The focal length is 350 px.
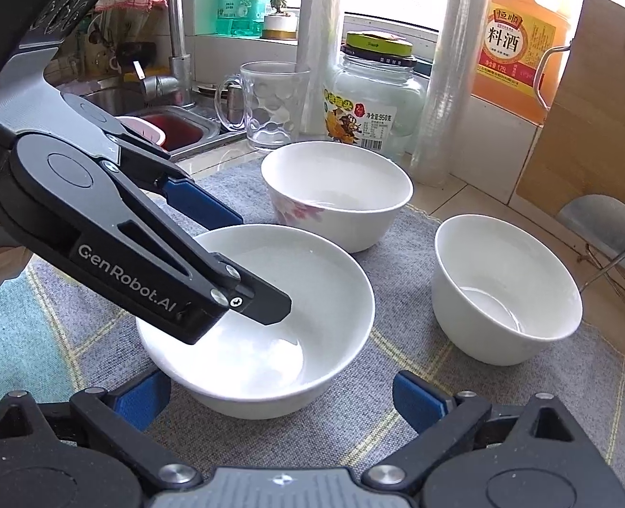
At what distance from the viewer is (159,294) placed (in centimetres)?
9.5

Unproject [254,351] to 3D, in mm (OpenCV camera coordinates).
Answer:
(-32, 53, 189)

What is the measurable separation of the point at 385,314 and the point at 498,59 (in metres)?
0.320

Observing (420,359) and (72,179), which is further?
(420,359)

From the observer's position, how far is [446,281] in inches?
7.23

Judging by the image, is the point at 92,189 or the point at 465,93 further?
the point at 465,93

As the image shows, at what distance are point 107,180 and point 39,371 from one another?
142 millimetres

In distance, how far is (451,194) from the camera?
37.6 cm

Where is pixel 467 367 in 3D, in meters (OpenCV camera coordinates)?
(0.098, 0.068, 0.200)

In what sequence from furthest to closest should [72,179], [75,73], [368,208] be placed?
[75,73]
[368,208]
[72,179]

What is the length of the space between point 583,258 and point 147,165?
1.357 feet

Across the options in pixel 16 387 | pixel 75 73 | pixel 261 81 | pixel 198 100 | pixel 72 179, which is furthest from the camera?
pixel 75 73

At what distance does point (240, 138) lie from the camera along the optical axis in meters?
0.422

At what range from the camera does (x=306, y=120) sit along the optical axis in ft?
1.324

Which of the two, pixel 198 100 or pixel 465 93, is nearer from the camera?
pixel 465 93

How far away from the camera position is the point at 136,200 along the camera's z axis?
0.108 metres

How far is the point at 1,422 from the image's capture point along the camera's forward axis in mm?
53

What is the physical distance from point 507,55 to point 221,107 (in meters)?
0.341

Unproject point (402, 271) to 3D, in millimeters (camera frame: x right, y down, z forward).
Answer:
(66, 12, 255)

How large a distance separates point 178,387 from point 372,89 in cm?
31.9

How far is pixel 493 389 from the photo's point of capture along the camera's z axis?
0.619ft

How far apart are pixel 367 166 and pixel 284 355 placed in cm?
17.8

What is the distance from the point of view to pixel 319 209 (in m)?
0.215
